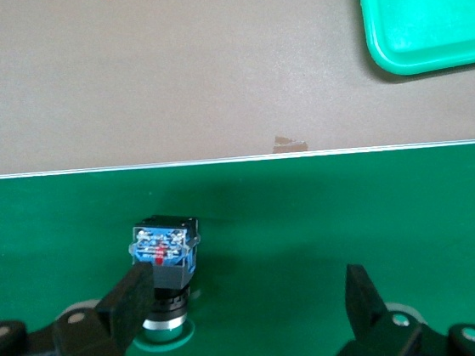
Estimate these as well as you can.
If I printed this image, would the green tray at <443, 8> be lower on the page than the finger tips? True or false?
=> False.
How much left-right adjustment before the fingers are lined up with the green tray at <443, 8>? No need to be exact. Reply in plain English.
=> Measured left/right from the fingertips, the green tray at <443, 8> sits 15 centimetres right.
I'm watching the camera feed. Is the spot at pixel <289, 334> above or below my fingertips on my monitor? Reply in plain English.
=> In the photo, the spot at pixel <289, 334> is below the fingertips.
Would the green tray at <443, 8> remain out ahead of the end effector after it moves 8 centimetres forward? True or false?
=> true
